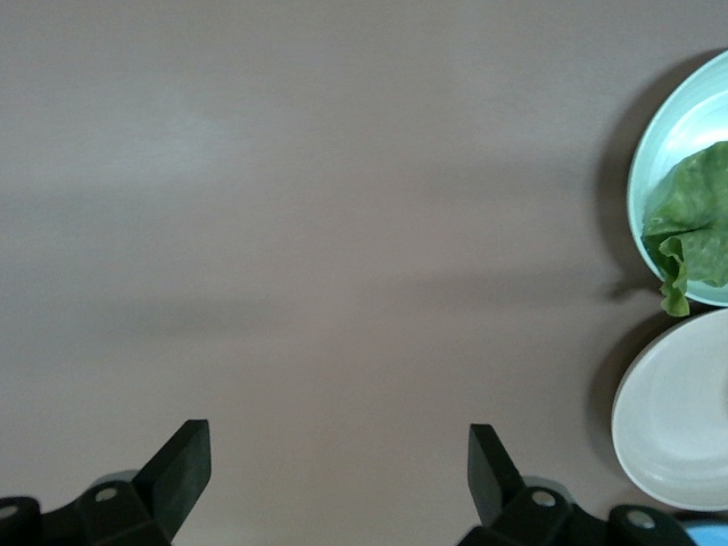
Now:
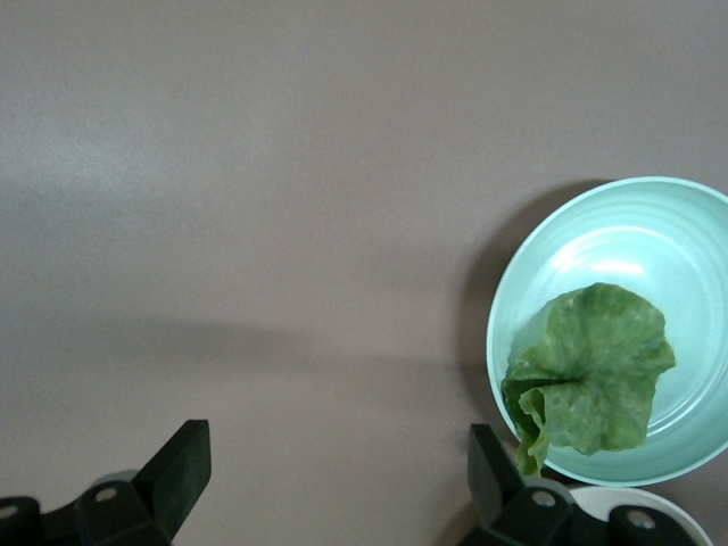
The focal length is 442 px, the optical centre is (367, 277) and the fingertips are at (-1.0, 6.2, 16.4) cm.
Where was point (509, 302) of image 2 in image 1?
[641, 171]
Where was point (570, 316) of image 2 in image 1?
[694, 175]
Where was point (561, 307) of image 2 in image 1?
[685, 169]
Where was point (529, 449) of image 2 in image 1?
[673, 284]
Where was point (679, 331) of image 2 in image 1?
out of view
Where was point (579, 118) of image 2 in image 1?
out of view
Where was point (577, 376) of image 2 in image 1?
[704, 224]
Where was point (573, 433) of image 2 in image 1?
[707, 269]
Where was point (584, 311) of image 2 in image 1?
[707, 168]
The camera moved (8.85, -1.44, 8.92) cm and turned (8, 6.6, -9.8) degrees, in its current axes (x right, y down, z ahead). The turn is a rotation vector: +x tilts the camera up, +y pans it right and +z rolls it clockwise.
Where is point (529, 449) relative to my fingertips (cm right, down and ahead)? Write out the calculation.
Match in image 1: (673, 284)
Lens distortion: small
With the camera's turn undone = (673, 284) rotated by (-8, -6.6, 9.8) degrees = (598, 389)
Shift in x = 598 - 529 = 69 px
Pixels from centre = 598 - 367 = 231 px
Depth = (focal length * move right - pixels from centre * move ahead) / shift = (442 * 8.85 - 231 * 8.92) / 69 = (3911.7 - 2060.52) / 69 = 1851.18 / 69 = 26.8 cm
Right of the camera = (x - centre x) * depth / focal length = (529 - 367) * 26.8 / 442 = 9.8 cm
Down from the camera = (y - centre y) * depth / focal length = (449 - 277) * 26.8 / 442 = 10.4 cm
From the fingertips = (right, down, depth) - fingertips = (9.8, 10.4, 26.8) - (-1.0, 6.2, 16.4) = (10.8, 4.2, 10.4) cm
Would the fingertips close on that exact spot? no
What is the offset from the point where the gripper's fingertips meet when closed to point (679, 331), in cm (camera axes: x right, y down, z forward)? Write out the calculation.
Match in image 1: out of view, so can't triangulate
Depth ~ 29.5 cm
Right of the camera ~ 21.1 cm
Down from the camera ~ 3.6 cm
From the fingertips = (right, down, depth) - fingertips = (21.1, 3.6, 29.5) - (-1.0, 6.2, 16.4) = (22.1, -2.6, 13.1) cm
Would the fingertips close on that exact spot? no
